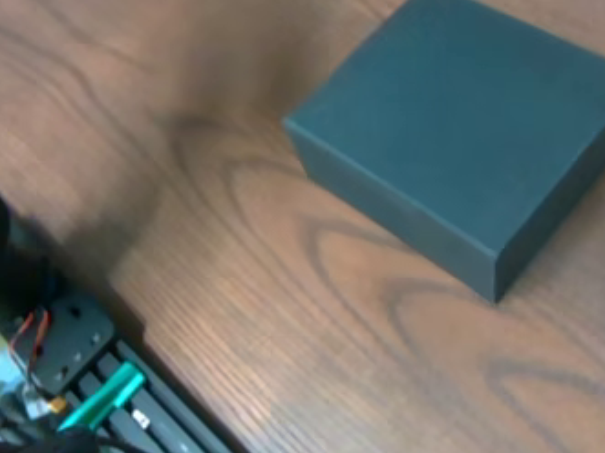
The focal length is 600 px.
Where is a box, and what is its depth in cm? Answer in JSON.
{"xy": [457, 130], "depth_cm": 42.7}
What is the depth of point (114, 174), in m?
0.579
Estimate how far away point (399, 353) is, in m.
0.450
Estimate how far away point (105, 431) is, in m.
0.442
